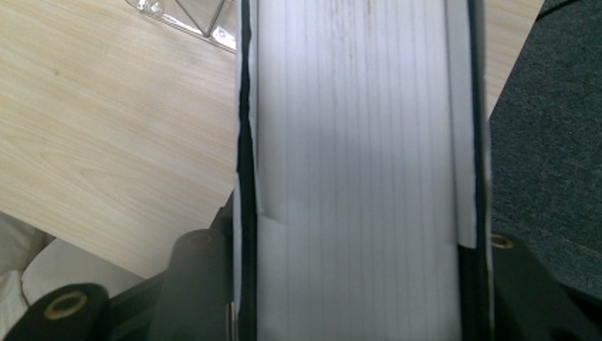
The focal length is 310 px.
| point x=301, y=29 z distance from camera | 6.3cm |
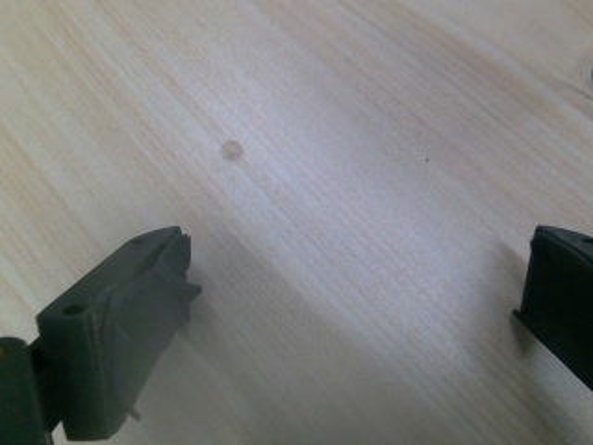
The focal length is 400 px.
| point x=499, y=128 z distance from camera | 11.0cm |
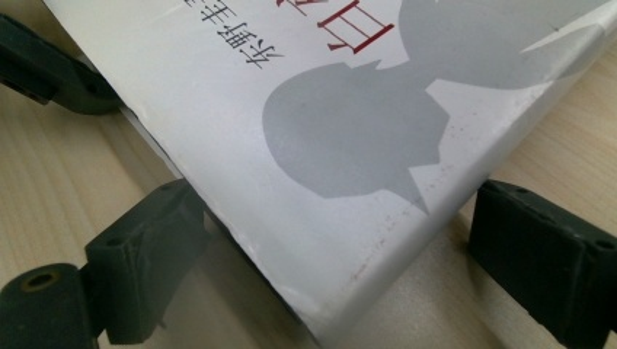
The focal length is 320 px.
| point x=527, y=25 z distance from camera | 8.6cm |
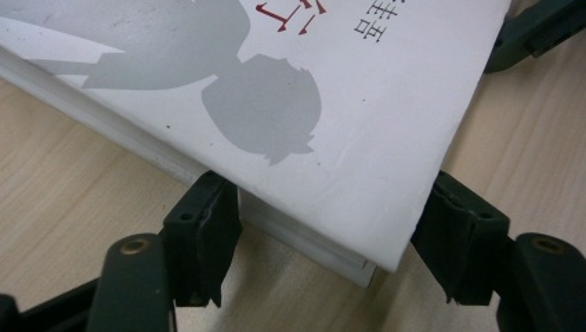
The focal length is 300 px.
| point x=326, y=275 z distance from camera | 10.8cm |
